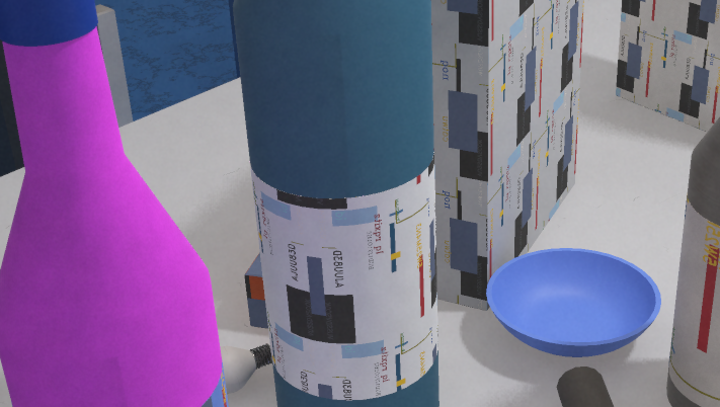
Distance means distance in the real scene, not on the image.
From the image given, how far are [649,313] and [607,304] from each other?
38mm

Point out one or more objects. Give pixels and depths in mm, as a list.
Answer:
- bowl (573,301): 690 mm
- bulb (243,364): 626 mm

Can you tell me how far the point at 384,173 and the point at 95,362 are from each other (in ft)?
0.60

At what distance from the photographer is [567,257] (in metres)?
0.70

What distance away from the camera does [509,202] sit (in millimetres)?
691

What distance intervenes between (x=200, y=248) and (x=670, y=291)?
30.8 cm

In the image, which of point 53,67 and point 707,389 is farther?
point 707,389

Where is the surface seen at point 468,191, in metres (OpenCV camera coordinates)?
(0.062, -0.007, 0.656)

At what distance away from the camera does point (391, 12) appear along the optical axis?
475mm

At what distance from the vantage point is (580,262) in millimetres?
698

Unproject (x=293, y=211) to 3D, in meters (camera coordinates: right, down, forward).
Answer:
(-0.030, 0.003, 0.517)

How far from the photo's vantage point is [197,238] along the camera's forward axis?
0.78 meters

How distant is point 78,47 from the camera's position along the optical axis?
0.34 m

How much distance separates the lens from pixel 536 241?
0.76m

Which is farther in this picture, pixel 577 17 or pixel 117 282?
pixel 577 17

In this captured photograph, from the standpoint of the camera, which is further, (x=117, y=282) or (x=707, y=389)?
(x=707, y=389)

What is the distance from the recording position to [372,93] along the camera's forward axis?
485 mm

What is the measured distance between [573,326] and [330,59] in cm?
27.2
